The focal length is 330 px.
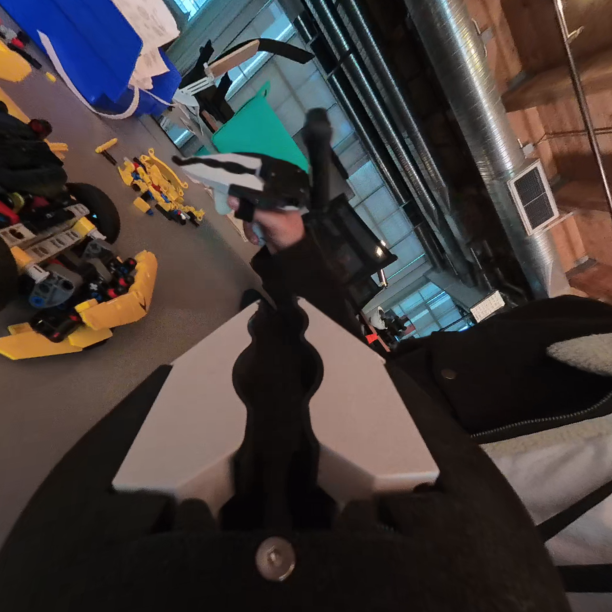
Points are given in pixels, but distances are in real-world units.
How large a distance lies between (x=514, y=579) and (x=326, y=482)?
34 mm

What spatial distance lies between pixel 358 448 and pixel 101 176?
14.37 inches

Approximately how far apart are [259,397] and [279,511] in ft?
0.304

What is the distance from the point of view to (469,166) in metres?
5.053

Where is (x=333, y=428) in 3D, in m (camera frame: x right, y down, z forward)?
(0.006, 0.029, 0.074)

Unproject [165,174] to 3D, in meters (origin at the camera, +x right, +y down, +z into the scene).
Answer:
(-0.205, -0.185, 0.471)

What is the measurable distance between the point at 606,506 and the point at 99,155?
555 millimetres

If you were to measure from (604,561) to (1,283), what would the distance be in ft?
1.300

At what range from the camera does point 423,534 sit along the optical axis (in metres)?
0.055

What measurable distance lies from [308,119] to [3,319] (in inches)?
13.59

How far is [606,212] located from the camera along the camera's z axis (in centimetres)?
344.8

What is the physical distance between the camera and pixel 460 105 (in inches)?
139.13

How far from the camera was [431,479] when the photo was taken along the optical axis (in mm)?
64

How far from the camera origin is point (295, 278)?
486 millimetres

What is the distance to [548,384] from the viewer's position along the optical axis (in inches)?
13.03

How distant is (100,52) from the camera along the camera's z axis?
0.393m

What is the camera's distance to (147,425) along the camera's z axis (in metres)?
0.071

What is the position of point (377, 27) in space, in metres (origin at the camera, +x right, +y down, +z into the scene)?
(0.940, -3.781, 4.929)
